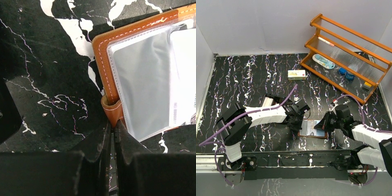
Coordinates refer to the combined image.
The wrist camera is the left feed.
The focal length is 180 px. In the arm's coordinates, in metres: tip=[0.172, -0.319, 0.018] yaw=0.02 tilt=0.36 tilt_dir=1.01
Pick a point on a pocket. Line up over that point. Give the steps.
Pocket: at (145, 81)
Where the gripper would land: (111, 119)
Offset right in the picture ≈ 0.022 m
Offset up in the picture ≈ 0.040 m
Picture right, in the arm's axes = (cos(yaw), sin(yaw)) = (cos(0.02), sin(0.02)) = (1.000, 0.020)
Picture up, in the arm's axes = (-sin(yaw), cos(yaw)) = (-0.020, 1.000)
Move = offset right · picture right + offset up · picture up = 0.022 · (1.000, 0.020) + 0.040 · (-0.020, 1.000) = (0.021, 0.040) m
New position = tip + move = (0.172, -0.319) + (0.021, 0.040) = (0.193, -0.279) m
Length of the move = √(0.021² + 0.040²) = 0.045 m
Lined up already (within 0.02 m)? 0.045 ≥ 0.02, so no
